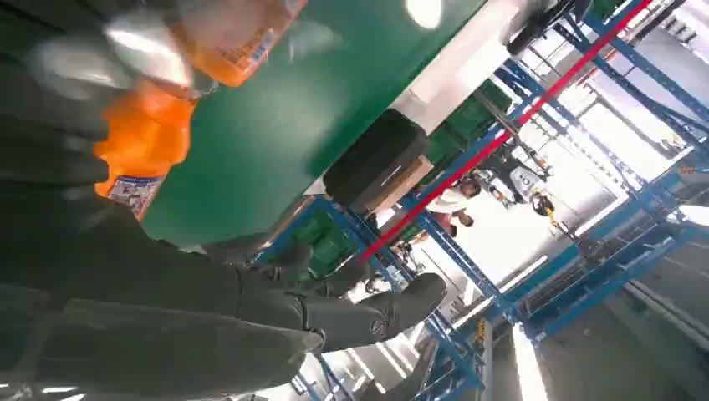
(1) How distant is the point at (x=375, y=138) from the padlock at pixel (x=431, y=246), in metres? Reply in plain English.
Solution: I can't find the padlock in this picture.
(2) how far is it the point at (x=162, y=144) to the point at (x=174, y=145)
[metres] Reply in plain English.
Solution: Looks like 0.011 metres.
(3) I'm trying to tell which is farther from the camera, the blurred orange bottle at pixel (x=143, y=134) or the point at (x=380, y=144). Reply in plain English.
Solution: The point at (x=380, y=144), I'd say.
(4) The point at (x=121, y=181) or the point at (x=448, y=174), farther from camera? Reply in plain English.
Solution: The point at (x=448, y=174), it's more distant.
